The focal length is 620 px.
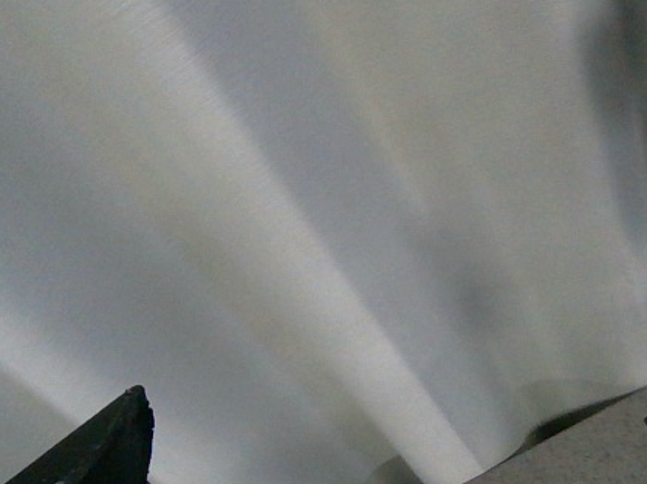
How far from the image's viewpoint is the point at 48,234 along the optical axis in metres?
0.292

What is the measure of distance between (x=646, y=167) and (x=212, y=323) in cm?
25.8

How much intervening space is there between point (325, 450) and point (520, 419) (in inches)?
5.85

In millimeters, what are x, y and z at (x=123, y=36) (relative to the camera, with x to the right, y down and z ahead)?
(-78, -80, 249)

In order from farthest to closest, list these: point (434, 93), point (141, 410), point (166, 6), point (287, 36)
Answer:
point (434, 93), point (287, 36), point (166, 6), point (141, 410)

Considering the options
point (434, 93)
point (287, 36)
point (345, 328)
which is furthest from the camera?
point (345, 328)

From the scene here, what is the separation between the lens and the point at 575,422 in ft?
1.522

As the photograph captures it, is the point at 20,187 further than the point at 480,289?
No

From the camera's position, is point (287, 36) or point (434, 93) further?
point (434, 93)

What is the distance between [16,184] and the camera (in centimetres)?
27.8

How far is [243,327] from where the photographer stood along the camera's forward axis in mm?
356

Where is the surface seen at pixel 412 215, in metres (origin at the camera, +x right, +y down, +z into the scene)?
(0.049, -0.014, 0.341)

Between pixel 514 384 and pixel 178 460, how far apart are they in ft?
0.779

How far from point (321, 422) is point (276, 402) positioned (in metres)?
0.039

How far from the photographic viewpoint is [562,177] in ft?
1.091

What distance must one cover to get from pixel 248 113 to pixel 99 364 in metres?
0.158

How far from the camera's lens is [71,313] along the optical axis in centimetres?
31.0

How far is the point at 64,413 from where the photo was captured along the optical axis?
0.331m

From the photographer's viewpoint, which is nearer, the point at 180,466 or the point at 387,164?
the point at 387,164

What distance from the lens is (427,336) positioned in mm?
370

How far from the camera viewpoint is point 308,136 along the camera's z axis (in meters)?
0.290

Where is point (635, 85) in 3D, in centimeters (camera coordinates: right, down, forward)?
(15.7, -7.9, 31.0)

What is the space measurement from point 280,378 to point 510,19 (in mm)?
238
